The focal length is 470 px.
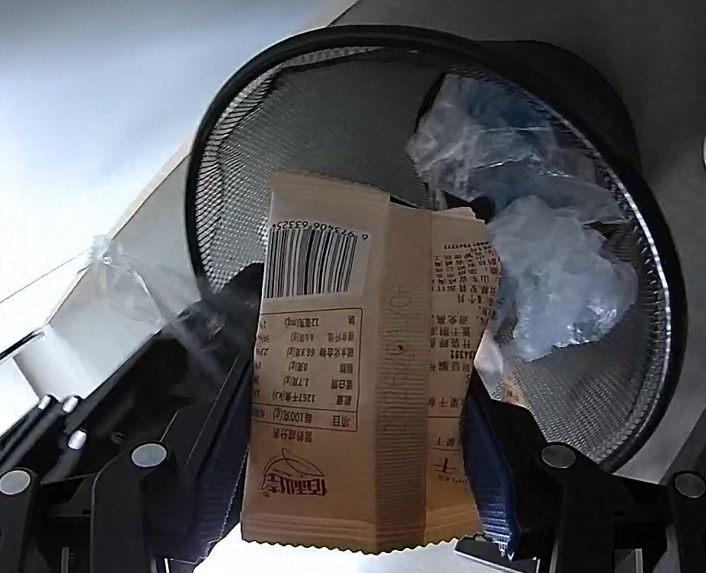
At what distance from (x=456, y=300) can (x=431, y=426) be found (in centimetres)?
3.1

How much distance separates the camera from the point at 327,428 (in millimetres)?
108

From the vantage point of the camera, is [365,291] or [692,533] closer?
[692,533]

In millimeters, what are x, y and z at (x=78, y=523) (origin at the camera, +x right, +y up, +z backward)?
(-50, -45, -68)

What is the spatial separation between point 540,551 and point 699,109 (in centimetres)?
45.1

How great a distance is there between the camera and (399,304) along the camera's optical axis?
112 mm

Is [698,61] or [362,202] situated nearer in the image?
[362,202]

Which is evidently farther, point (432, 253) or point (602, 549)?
point (432, 253)

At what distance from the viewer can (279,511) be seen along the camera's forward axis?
10.3 centimetres

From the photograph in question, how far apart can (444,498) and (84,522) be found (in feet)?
0.258

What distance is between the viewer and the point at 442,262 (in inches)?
4.52

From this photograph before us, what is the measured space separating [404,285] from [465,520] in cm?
6.0

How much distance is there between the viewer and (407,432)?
0.350 feet

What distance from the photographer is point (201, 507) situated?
0.250ft

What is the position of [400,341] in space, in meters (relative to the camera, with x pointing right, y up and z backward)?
(0.011, -0.013, -0.110)

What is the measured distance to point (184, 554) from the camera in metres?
0.070

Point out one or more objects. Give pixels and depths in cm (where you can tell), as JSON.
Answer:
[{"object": "tan snack wrapper", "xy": [359, 366], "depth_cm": 11.0}, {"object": "black mesh waste basket", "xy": [260, 122]}]

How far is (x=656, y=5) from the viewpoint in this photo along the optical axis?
30.1 centimetres
